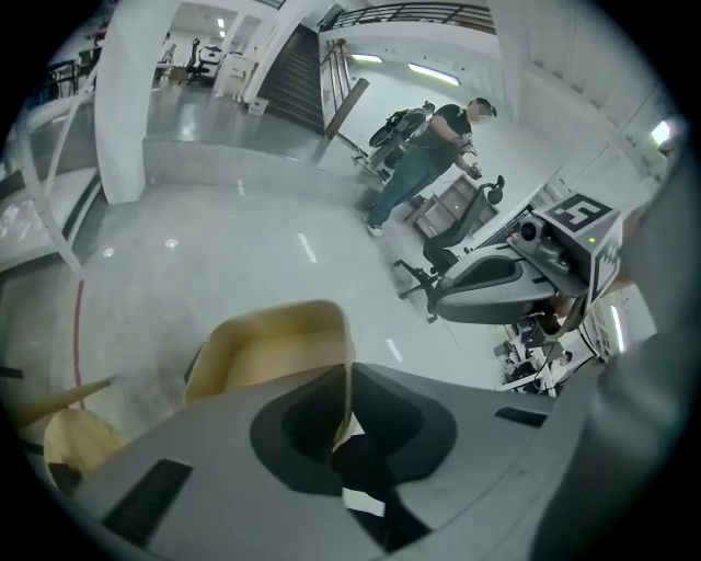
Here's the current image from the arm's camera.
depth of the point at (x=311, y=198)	1443 mm.
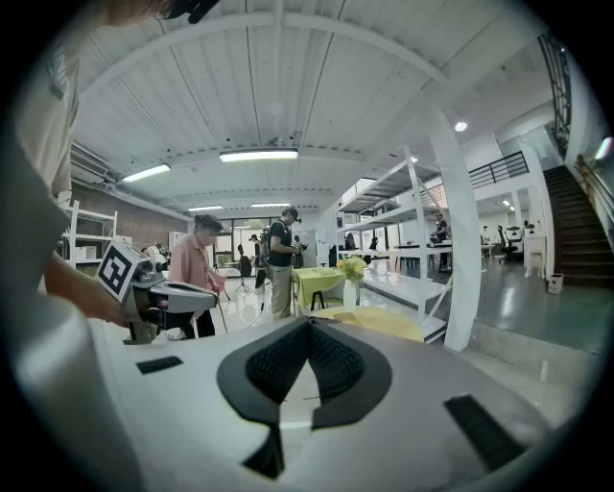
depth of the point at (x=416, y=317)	1413 mm.
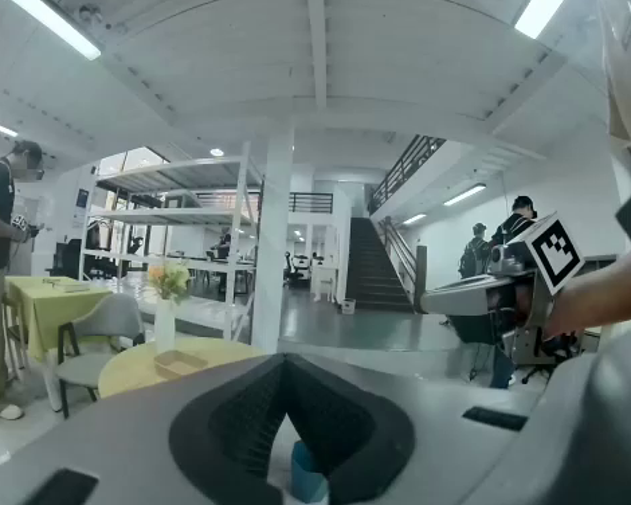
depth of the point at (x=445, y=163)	2955 mm.
